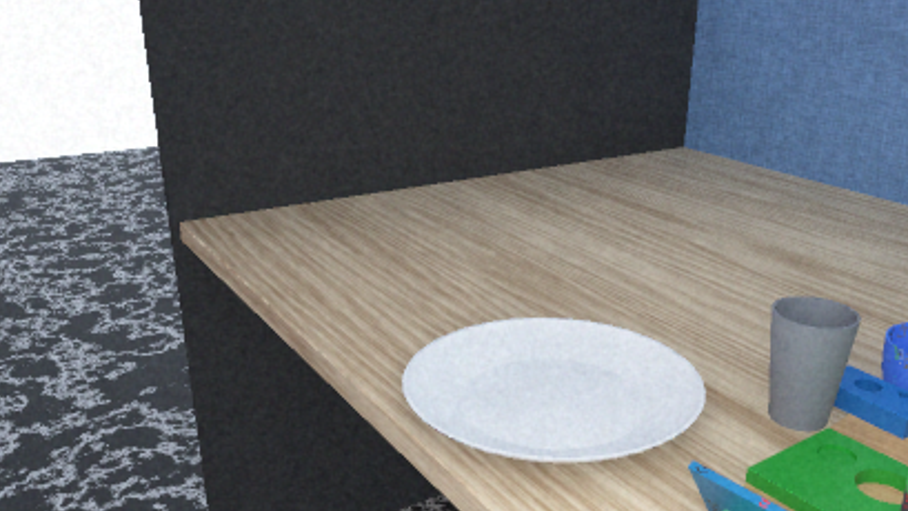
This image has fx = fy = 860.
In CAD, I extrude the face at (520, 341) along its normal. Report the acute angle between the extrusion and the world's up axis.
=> 23 deg.
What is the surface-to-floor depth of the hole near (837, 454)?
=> 0.4 centimeters.
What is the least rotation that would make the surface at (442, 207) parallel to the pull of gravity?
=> 90 deg.
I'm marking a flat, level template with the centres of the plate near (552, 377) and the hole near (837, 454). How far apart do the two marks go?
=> 23.7 centimeters.
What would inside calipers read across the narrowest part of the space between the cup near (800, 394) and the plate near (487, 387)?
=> 5.5 centimeters.
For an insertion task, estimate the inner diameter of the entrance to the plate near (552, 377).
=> 25.3 centimeters.
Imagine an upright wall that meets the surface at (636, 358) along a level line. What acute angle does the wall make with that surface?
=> 67 deg.
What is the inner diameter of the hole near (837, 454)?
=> 2.9 centimeters.
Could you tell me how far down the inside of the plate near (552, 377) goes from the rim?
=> 2.2 centimeters.
